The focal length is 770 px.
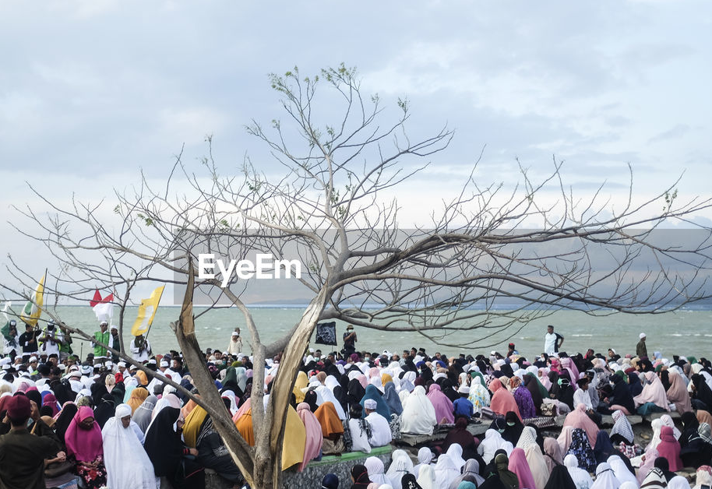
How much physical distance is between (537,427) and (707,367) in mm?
5974

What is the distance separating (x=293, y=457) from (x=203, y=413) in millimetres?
978

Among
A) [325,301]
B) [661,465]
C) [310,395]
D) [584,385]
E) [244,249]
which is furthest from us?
[584,385]

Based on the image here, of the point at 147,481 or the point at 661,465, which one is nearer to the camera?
the point at 147,481

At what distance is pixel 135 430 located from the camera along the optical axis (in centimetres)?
696

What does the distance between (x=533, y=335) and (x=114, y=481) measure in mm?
57805

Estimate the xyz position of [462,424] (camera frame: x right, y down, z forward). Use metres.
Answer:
(1.17, 2.00, 8.50)

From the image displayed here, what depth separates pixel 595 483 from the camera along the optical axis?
648cm

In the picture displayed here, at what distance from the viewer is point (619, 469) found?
21.8 feet

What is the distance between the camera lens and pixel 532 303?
4126 millimetres

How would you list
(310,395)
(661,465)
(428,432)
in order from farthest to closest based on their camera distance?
(428,432)
(310,395)
(661,465)

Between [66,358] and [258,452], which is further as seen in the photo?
[66,358]

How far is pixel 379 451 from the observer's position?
29.9 ft

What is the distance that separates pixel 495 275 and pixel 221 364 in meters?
11.5

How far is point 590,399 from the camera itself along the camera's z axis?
1304 cm

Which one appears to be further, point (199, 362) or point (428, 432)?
point (428, 432)

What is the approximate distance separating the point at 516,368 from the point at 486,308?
1161 centimetres

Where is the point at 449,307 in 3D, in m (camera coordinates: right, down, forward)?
(0.55, 0.37, 4.55)

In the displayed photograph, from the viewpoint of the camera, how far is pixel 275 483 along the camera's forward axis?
4.50 meters

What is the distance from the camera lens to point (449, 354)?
124 feet

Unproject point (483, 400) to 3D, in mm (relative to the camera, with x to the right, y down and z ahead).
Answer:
(1998, 2460, 12117)

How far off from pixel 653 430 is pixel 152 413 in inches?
296

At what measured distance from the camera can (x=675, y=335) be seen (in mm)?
61610
